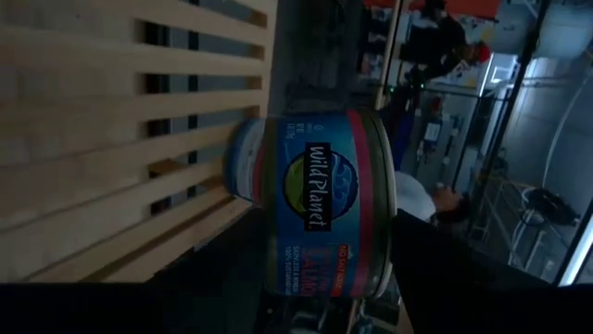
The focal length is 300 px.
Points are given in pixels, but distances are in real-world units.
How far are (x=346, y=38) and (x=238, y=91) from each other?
2.608 metres

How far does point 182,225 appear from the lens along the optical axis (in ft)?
0.737

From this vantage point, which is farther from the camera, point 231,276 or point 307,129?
point 307,129

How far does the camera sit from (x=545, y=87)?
393.1 centimetres

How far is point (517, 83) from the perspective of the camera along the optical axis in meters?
3.884

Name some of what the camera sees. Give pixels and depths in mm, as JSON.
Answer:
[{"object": "tin", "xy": [320, 199], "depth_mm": 98}]

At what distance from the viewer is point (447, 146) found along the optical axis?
4.385 m

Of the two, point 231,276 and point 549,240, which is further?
point 549,240

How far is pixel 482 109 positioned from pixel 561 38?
3.581 feet

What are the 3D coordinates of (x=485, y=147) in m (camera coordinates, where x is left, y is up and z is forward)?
(-2.637, 0.288, 4.190)

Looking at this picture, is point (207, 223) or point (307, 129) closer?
point (307, 129)

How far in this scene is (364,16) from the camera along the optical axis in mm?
2584

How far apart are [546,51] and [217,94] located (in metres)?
4.756

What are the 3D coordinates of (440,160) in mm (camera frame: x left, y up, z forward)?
(-2128, 112, 4479)

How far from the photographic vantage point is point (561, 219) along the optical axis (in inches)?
131.91

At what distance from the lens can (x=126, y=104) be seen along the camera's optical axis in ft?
0.528

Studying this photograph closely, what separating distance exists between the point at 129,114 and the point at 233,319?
138mm

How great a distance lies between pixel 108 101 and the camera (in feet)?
0.496
